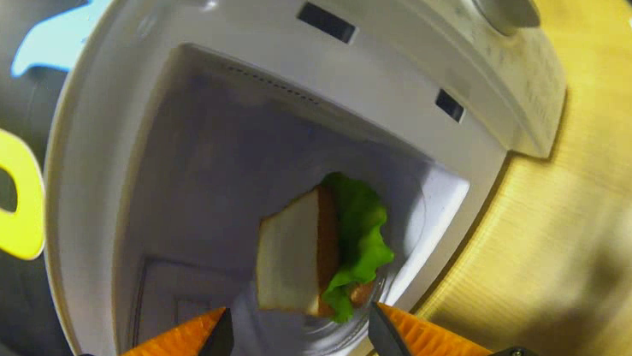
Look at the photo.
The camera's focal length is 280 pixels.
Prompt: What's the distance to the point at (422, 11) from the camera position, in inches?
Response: 3 in.

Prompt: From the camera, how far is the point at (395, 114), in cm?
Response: 11 cm.

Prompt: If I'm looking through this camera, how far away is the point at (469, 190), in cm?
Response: 16 cm.

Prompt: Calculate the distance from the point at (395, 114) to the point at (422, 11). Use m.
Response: 0.05 m.

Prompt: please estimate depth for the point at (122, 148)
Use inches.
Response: 3 in.

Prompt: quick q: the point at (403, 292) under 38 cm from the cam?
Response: Yep.

